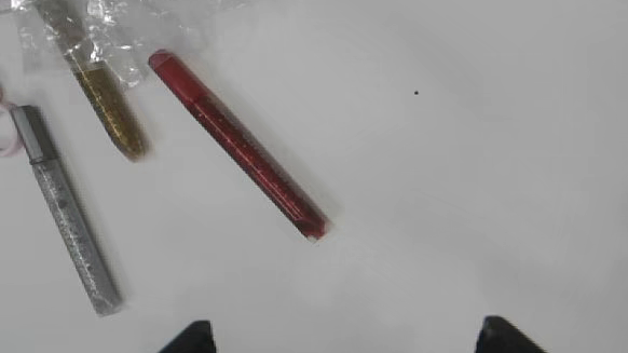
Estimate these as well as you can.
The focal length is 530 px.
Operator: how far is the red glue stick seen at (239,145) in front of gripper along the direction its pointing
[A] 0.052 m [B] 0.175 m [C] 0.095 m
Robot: B
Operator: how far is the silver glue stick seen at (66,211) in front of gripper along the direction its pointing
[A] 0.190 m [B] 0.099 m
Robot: A
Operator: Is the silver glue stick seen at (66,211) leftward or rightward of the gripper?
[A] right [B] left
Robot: B
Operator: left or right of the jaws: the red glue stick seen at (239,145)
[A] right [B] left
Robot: B
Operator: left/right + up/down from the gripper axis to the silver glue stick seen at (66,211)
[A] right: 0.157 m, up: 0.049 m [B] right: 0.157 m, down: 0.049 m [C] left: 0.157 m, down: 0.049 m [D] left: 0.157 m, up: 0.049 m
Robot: C
